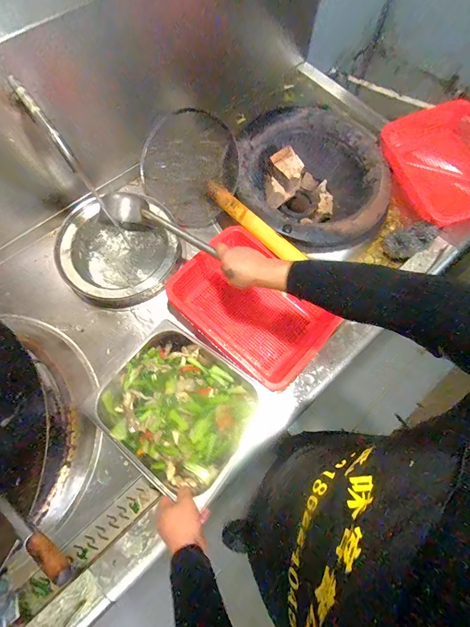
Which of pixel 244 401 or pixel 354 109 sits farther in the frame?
pixel 354 109

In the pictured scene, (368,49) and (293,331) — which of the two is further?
(368,49)

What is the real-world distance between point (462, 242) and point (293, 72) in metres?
0.810

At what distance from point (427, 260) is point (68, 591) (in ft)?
3.462

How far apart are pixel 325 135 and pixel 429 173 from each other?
0.351m

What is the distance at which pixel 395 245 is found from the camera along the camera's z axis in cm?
83.0

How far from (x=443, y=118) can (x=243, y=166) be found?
0.686 m

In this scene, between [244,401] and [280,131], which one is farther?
[280,131]

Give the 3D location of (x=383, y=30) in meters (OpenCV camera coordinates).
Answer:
(0.636, -1.212, 1.290)

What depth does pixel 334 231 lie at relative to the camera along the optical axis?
2.536ft

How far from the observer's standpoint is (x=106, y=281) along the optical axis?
2.461ft

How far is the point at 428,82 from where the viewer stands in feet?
5.005

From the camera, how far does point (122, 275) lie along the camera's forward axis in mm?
758

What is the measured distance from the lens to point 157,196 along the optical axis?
35.20 inches

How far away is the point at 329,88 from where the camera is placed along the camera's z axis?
103.5 centimetres

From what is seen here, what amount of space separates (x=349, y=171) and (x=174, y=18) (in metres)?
0.639

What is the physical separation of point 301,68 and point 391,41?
2.207ft

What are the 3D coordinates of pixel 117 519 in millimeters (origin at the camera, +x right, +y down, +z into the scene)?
(-247, 431, 632)

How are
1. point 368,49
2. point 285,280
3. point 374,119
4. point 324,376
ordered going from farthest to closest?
point 368,49 > point 374,119 > point 324,376 > point 285,280

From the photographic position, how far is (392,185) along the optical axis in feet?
2.825

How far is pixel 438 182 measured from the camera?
942 millimetres

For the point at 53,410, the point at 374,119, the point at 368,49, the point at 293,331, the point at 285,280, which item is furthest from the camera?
the point at 368,49

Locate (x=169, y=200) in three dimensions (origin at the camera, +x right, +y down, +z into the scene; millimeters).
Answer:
(-197, -337, 903)
